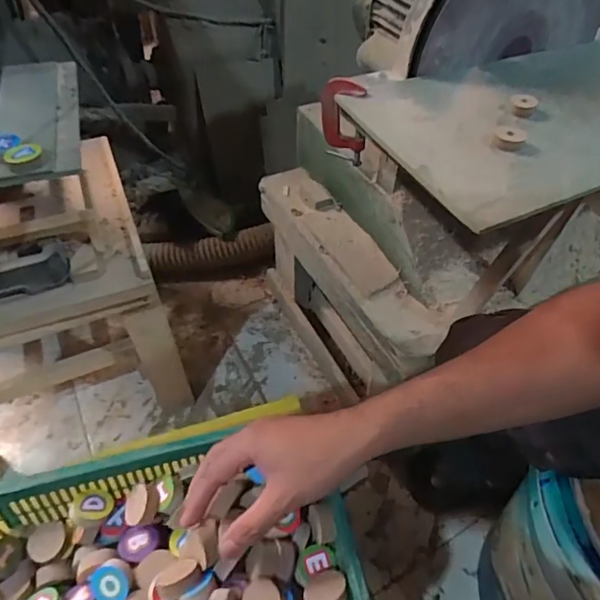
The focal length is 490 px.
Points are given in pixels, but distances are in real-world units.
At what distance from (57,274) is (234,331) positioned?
18.64 inches

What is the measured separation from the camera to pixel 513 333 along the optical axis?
0.372 m

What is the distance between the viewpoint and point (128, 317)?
0.738 metres

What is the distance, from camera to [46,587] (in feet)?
1.372

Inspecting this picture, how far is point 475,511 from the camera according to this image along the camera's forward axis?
2.673ft

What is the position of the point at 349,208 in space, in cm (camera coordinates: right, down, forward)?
(8.0, -14.7, 77.5)

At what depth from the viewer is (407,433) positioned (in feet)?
1.167

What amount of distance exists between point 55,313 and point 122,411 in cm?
35.9

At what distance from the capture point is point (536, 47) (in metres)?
0.590

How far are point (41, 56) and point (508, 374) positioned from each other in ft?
3.773

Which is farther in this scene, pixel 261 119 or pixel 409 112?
pixel 261 119

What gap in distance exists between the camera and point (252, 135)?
119.1 cm

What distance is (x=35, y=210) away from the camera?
2.351 ft

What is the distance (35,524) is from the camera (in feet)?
1.484

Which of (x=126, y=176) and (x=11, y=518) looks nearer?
(x=11, y=518)

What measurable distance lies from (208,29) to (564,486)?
1102 mm

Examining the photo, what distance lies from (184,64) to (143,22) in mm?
125

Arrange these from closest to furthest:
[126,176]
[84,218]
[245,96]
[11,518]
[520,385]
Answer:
[520,385]
[11,518]
[84,218]
[245,96]
[126,176]

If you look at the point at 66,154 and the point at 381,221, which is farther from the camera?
the point at 381,221

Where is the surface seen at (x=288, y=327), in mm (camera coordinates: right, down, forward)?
(-23, 57, 1080)

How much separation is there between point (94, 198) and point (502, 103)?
24.18 inches

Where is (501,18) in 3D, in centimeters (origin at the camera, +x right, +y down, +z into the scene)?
(23.6, -33.1, 54.0)

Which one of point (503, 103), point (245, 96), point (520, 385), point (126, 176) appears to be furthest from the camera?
point (126, 176)
